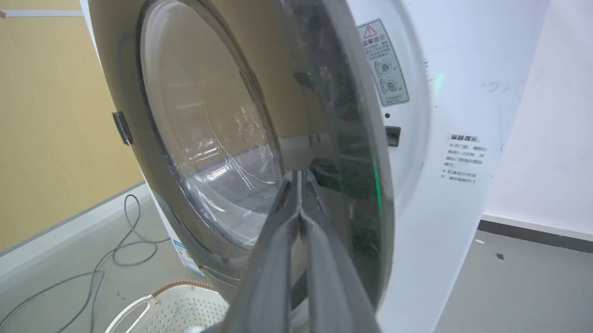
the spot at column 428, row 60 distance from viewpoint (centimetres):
18.4
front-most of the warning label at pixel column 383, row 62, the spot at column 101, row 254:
warning label at pixel column 383, row 62
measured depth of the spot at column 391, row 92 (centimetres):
22.2
